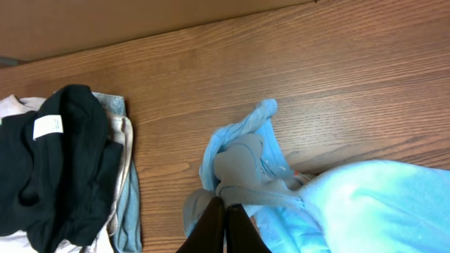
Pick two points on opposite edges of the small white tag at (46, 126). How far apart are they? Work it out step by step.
Real size ≈ 2.3 cm
Edges: (44, 116), (48, 133)
Size in pixels = sqrt((48 - 44)^2 + (133 - 116)^2) = 17 px
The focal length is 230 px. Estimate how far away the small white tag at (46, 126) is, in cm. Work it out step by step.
Distance from the camera = focal length * real size / size in pixels = 230 * 2.3 / 17 = 31.1 cm
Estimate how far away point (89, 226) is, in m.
0.324
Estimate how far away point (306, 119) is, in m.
0.378
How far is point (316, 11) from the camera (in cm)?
39.8
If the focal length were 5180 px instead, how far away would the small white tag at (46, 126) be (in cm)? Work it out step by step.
Distance from the camera = focal length * real size / size in pixels = 5180 * 2.3 / 17 = 700.8 cm
